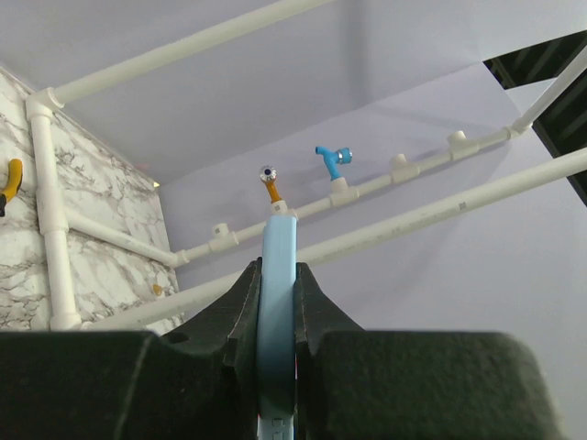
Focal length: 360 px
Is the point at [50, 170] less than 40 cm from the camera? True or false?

False.

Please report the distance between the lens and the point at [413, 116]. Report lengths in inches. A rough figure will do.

36 in.

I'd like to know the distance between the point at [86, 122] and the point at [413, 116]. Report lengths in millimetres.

748 mm.

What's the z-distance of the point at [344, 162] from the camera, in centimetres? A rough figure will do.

86 cm.

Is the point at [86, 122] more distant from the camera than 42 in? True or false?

False.

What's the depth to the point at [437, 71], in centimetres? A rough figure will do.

91 cm.

